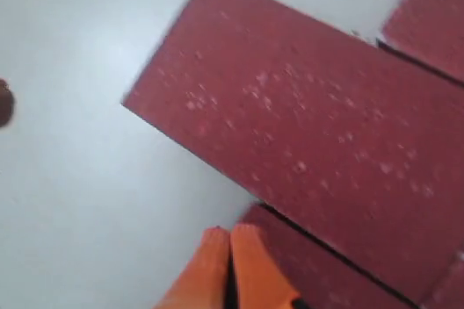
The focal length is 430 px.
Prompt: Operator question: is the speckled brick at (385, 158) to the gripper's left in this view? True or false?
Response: False

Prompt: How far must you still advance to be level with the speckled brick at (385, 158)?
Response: Close to 128 millimeters.

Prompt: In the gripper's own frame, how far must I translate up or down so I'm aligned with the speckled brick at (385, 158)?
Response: The gripper should go 23 millimeters down.

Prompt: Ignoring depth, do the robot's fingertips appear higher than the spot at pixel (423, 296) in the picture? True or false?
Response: True.

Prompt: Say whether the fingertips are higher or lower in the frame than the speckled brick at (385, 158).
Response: In the frame, the fingertips appear lower than the speckled brick at (385, 158).

